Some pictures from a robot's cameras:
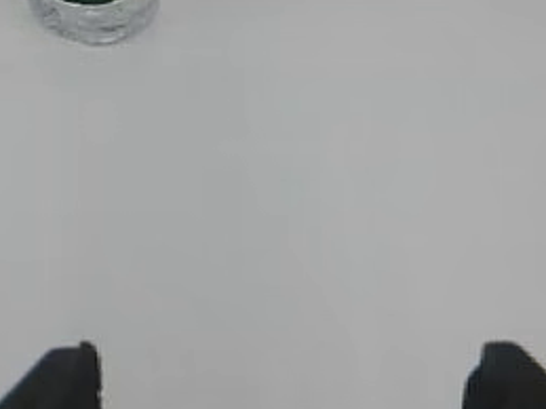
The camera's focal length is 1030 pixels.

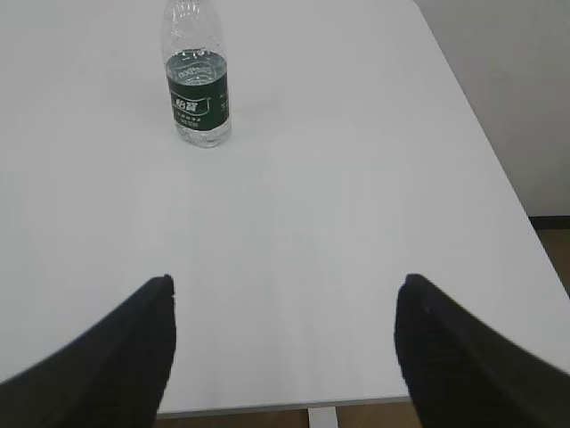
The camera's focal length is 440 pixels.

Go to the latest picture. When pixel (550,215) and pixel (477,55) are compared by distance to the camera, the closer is pixel (477,55).
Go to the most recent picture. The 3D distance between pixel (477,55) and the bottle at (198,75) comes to 0.608m.
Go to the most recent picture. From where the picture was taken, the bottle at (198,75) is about 0.404m away.
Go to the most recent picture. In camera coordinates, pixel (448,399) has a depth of 0.088m.
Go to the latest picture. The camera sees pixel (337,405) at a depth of 0.317m.
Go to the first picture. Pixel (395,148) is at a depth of 0.442m.
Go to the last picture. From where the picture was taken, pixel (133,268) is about 0.370m away.
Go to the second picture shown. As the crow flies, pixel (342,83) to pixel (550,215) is 1.037m.
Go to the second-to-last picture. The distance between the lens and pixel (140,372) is 0.369m.
